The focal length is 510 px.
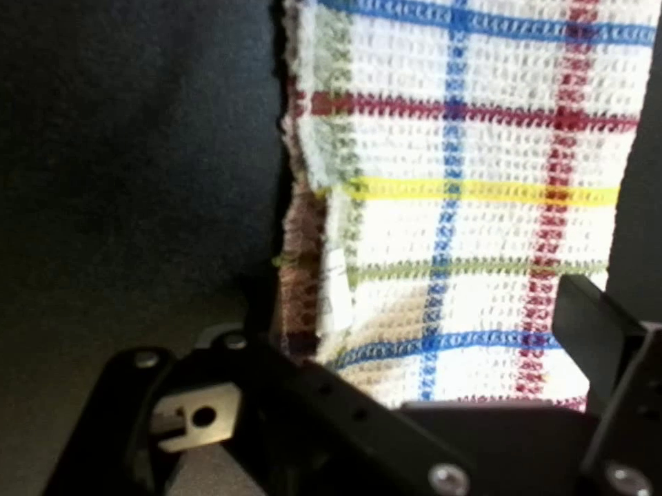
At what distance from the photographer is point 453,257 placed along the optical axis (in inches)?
7.31

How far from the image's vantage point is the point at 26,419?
0.143m

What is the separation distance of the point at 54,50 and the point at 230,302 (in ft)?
0.276

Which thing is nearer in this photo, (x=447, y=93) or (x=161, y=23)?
(x=161, y=23)

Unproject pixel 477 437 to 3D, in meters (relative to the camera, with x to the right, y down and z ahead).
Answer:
(0.026, 0.034, 0.090)

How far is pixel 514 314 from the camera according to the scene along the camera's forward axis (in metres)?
0.197

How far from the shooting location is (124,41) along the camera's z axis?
13.5 centimetres

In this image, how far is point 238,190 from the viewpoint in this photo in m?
0.155

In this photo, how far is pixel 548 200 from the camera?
18.9cm

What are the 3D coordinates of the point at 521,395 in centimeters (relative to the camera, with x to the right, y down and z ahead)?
(7.6, 5.9, 20.2)

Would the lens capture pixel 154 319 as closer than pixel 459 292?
Yes

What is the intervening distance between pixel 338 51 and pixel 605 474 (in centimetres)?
12.9

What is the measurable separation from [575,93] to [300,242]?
111 millimetres

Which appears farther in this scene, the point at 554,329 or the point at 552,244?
the point at 552,244

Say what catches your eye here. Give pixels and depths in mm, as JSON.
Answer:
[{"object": "small white tag", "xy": [334, 293], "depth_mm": 160}]

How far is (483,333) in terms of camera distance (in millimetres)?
196

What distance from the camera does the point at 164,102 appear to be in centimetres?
14.2

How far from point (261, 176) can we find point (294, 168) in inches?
0.42
